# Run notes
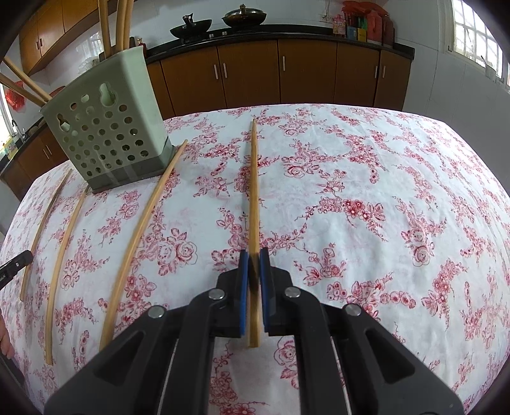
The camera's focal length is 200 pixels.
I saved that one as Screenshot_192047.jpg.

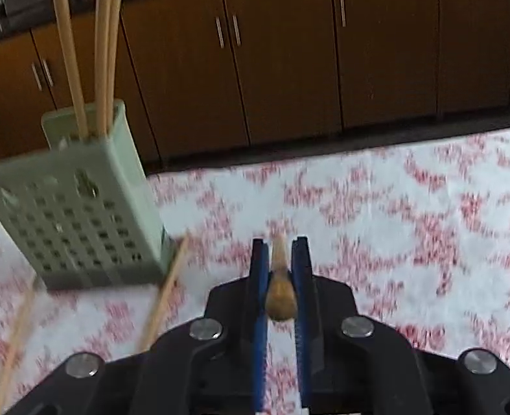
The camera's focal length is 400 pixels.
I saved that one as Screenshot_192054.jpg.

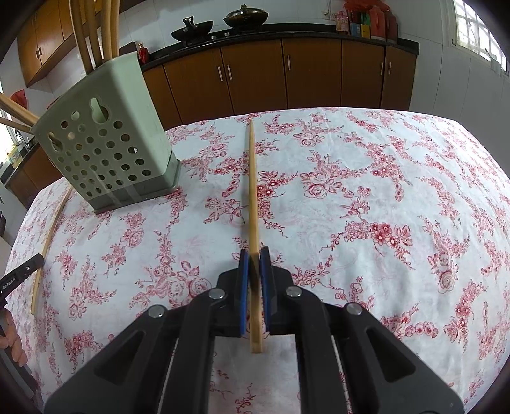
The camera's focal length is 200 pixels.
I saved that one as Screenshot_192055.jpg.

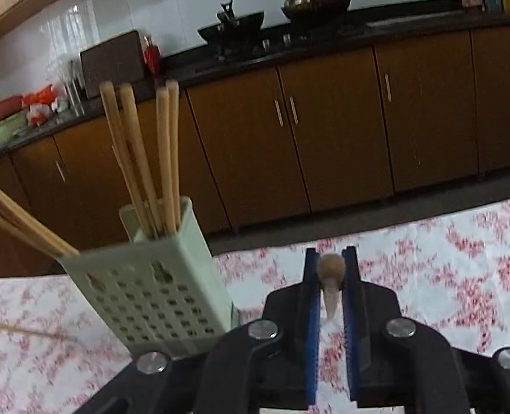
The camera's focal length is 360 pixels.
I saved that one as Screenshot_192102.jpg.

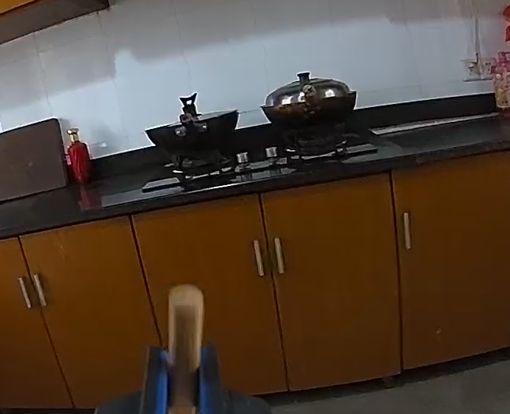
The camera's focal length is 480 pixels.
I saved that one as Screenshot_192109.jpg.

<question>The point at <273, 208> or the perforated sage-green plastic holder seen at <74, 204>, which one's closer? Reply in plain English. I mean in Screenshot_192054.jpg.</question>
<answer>Comparing how far the perforated sage-green plastic holder seen at <74, 204> and the point at <273, 208> are from the camera, the nearer is the perforated sage-green plastic holder seen at <74, 204>.</answer>
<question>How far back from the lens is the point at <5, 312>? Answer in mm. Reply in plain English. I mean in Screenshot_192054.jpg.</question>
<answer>The estimated depth of the point at <5, 312> from the camera is 312 millimeters.</answer>
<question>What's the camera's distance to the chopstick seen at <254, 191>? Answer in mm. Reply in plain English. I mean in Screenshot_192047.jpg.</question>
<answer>The chopstick seen at <254, 191> lies at roughly 164 millimeters from the camera.</answer>
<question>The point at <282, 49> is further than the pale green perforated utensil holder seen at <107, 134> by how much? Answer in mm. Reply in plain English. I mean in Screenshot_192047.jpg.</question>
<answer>Behind the pale green perforated utensil holder seen at <107, 134>, at a greater camera distance, sits the point at <282, 49>, by 757 millimeters.</answer>
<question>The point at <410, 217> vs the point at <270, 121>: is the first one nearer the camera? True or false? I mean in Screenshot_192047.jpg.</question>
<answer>True</answer>
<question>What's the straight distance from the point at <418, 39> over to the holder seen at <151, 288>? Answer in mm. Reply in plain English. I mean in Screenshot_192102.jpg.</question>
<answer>distance from the point at <418, 39> to the holder seen at <151, 288> is roughly 1283 millimeters</answer>
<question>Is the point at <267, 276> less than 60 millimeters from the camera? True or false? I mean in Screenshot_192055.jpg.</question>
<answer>False</answer>
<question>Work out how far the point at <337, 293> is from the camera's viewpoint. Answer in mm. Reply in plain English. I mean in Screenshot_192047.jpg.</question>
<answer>Relative to the camera, the point at <337, 293> sits at a depth of 105 millimeters.</answer>
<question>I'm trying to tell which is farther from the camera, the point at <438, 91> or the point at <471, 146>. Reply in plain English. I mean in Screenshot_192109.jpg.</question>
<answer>Of the two, the point at <438, 91> and the point at <471, 146>, the farther is the point at <438, 91>.</answer>
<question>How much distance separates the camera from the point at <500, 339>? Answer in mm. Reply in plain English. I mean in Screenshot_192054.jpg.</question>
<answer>As far as I can tell, the point at <500, 339> is 223 millimeters from the camera.</answer>
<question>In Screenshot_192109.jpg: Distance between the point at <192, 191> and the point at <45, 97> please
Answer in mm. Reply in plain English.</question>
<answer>The Euclidean distance from the point at <192, 191> to the point at <45, 97> measures 932 millimeters.</answer>
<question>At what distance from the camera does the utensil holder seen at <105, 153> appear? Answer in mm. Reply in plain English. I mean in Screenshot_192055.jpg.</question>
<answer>Relative to the camera, the utensil holder seen at <105, 153> sits at a depth of 132 millimeters.</answer>
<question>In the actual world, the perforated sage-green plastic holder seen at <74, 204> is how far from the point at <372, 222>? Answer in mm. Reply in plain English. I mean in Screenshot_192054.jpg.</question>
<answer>The vector from the perforated sage-green plastic holder seen at <74, 204> to the point at <372, 222> has a length of 244 millimeters.</answer>
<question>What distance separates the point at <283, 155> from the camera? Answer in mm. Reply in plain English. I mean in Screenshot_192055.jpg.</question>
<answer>Relative to the camera, the point at <283, 155> sits at a depth of 198 millimeters.</answer>
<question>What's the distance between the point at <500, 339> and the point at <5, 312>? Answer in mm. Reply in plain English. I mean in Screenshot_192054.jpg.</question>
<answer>The straight-line distance between the point at <500, 339> and the point at <5, 312> is 406 millimeters.</answer>
